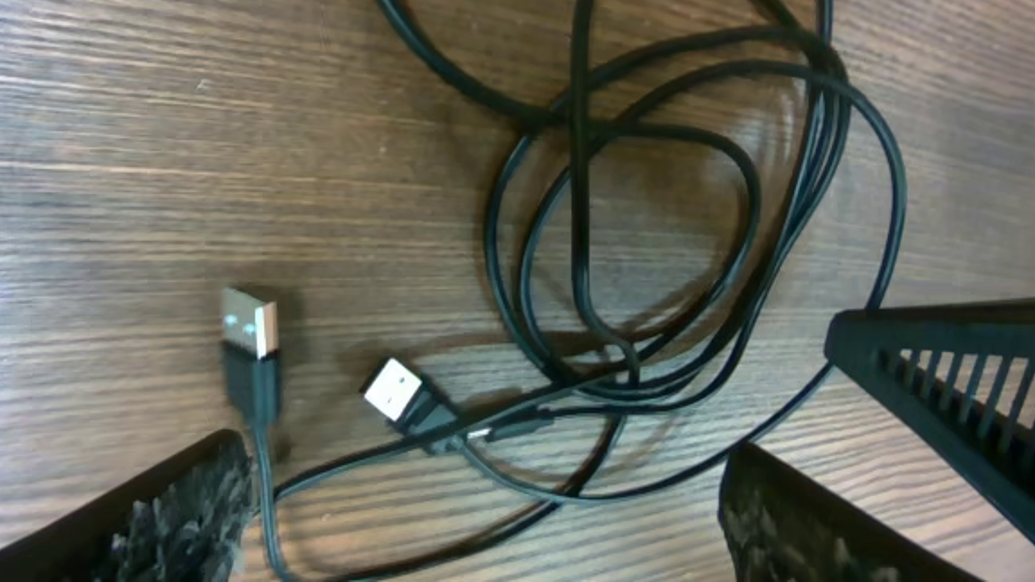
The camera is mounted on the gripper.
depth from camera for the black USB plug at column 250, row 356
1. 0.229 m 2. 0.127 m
2.
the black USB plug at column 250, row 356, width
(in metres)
0.012 m
